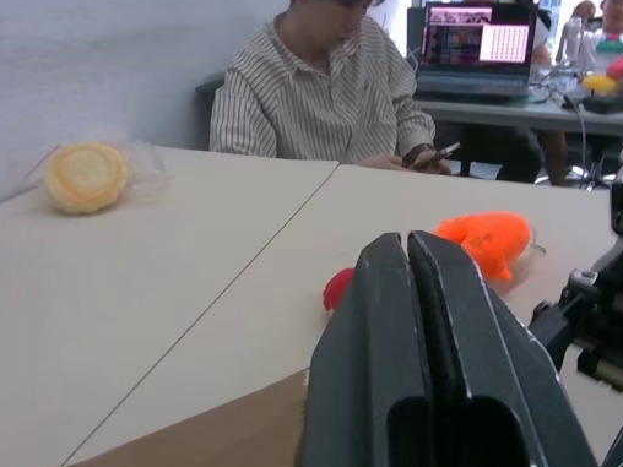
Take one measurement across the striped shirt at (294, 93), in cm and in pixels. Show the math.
Real span ≈ 46.0 cm
Edge pixels: (215, 98), (413, 87)
Apparent span = √((413 - 215)² + (98 - 87)²) = 198 px
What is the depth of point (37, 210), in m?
0.658
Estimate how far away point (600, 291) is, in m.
0.221
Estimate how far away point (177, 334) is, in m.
0.420
